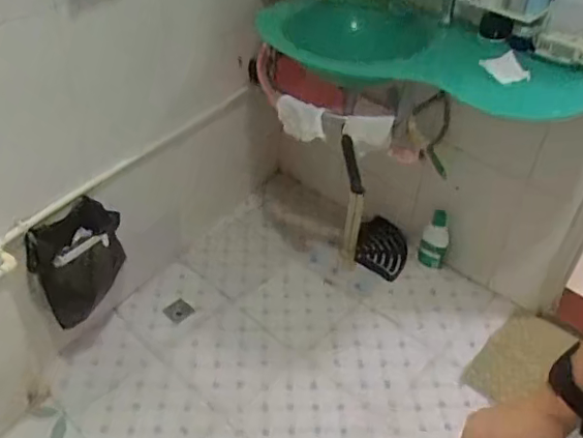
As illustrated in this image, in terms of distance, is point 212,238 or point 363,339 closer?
point 363,339

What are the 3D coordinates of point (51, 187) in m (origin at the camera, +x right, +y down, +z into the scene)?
(-0.679, -0.088, 1.609)

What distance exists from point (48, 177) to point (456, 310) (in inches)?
52.45

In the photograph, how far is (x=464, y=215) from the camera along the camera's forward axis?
1.832 meters

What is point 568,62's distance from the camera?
126.8cm

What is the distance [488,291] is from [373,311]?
387 mm

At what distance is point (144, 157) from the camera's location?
5.807 feet

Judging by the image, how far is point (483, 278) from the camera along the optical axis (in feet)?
6.105

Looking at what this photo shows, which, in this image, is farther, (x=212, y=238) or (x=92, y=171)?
(x=212, y=238)

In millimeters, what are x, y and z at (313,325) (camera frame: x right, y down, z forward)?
(66, 318, 1724)

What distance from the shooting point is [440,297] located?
75.39 inches

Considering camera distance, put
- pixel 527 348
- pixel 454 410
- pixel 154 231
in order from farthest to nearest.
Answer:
pixel 154 231 > pixel 527 348 > pixel 454 410

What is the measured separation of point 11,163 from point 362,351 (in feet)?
3.594

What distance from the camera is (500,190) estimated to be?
175.6 centimetres

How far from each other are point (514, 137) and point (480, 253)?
40.7 cm

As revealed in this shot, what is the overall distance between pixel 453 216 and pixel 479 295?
0.269 meters

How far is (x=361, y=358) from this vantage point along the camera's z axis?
167.5 centimetres

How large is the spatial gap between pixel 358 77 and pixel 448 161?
1.389 feet

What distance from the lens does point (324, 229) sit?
2.050 meters

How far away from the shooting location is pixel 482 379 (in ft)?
5.243

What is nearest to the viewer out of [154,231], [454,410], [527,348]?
[454,410]

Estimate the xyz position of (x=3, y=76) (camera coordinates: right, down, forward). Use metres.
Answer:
(-0.644, -0.319, 1.268)

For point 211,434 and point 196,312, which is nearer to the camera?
point 211,434
